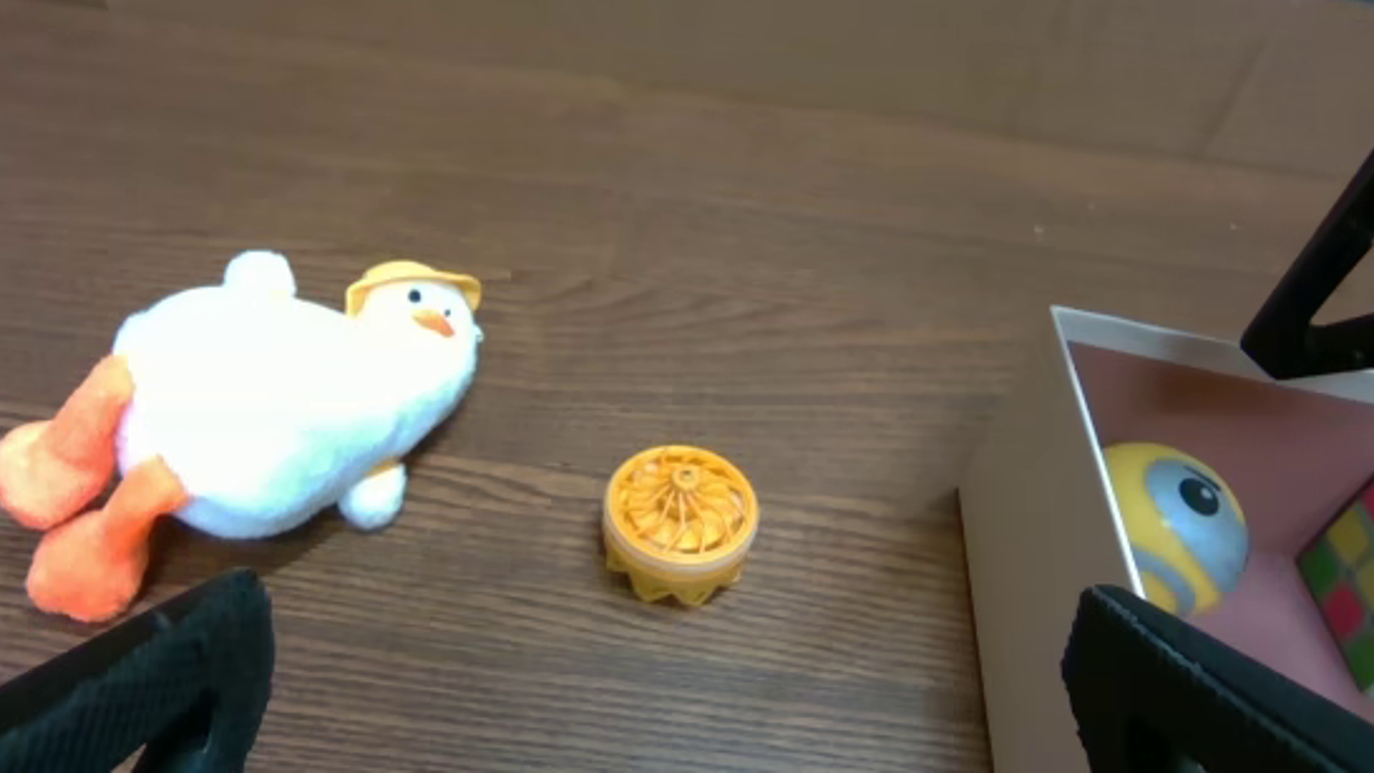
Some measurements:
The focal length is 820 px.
Prompt: In the camera image, which way should you not move to go from the round yellow lattice toy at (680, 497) toward the white plush duck, left or right?
(1) right
(2) left
Response: 1

Prompt: If the white plush duck is tapped gently on its right side as the camera sees it, so it shifts a bit, are the yellow-and-blue ball and the white plush duck further apart or closer together afterwards?
(1) closer together
(2) further apart
Response: 2

Prompt: If I'm facing the camera, should I look to my left or right of the yellow-and-blue ball to find the round yellow lattice toy?
(1) right
(2) left
Response: 1

